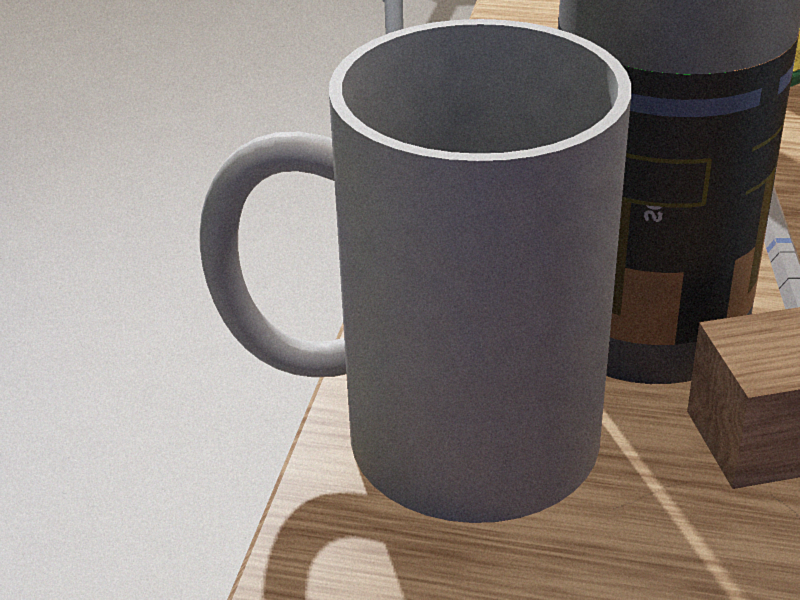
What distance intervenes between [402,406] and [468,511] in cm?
3.6

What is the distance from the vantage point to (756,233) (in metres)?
0.38

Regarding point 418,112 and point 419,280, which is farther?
point 418,112

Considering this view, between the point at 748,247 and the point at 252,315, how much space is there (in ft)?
0.46

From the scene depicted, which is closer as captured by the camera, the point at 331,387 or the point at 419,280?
the point at 419,280

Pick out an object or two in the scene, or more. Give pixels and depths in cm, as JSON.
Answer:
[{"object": "mug", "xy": [456, 259], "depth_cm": 30.3}]

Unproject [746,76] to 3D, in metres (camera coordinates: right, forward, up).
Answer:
(0.088, 0.339, 0.057)

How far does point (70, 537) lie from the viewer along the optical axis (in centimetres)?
137.6

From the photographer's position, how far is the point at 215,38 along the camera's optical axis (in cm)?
231.7

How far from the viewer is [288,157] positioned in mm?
325

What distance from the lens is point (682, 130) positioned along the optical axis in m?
0.34

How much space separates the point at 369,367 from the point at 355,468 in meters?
0.04

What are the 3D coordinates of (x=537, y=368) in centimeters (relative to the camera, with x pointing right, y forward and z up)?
(3.4, 32.5, -1.7)

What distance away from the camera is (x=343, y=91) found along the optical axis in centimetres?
32.0

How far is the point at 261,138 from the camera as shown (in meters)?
0.33

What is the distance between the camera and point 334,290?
171.2 cm

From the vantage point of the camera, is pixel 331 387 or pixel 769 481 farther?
pixel 331 387

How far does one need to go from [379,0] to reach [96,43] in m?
0.51
